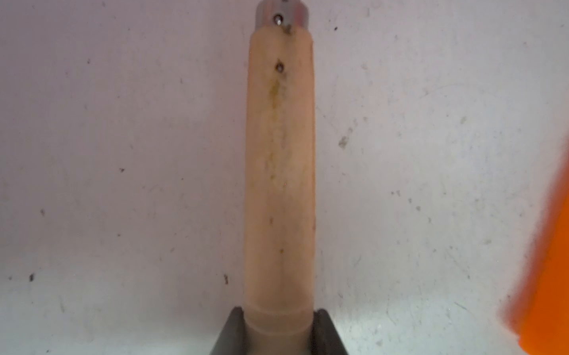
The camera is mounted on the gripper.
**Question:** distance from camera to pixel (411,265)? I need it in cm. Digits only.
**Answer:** 12.3

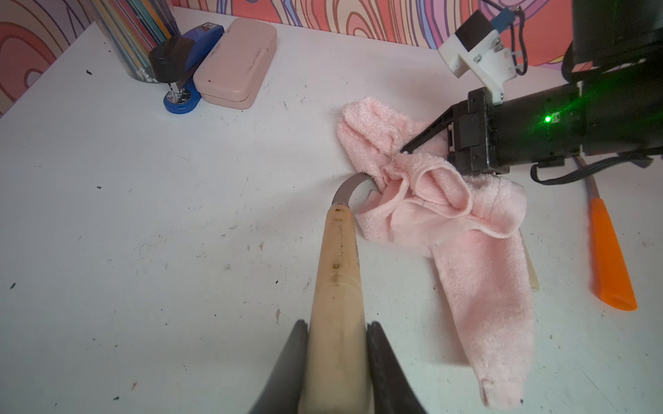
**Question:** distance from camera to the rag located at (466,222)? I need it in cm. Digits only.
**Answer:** 21.4

